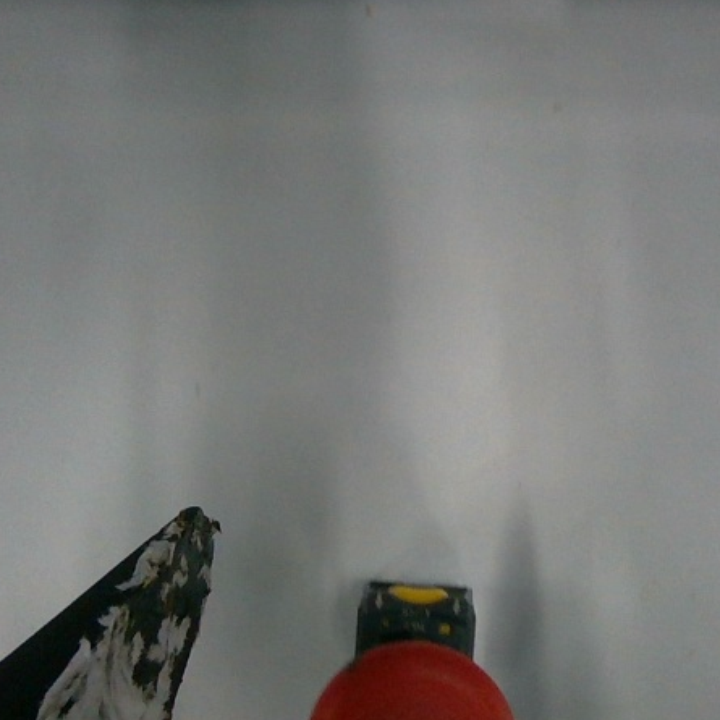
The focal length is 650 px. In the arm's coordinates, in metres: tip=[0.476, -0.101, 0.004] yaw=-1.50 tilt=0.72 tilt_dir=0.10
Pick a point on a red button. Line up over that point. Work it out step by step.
Red button: at (410, 703)
Where the gripper would land: (469, 512)
Offset right in the image ~ -0.012 m
Offset up in the image ~ -0.028 m
Image right, in the arm's axes = (cos(yaw), sin(yaw)) = (cos(-1.50), sin(-1.50)) = (0.071, -0.997)
Image up, in the arm's axes = (-sin(yaw), cos(yaw)) = (0.997, 0.071)
Move = offset right * image right + offset up * image up = -0.012 * (0.071, -0.997) + (-0.028) * (0.997, 0.071) = (-0.029, 0.010) m
New position = tip + move = (0.476, -0.101) + (-0.029, 0.010) = (0.447, -0.091) m
Distance to move = sqrt((-0.029)**2 + 0.010**2) = 0.031 m
Lined up before moving (within 0.02 m)? 0.031 >= 0.02, so no
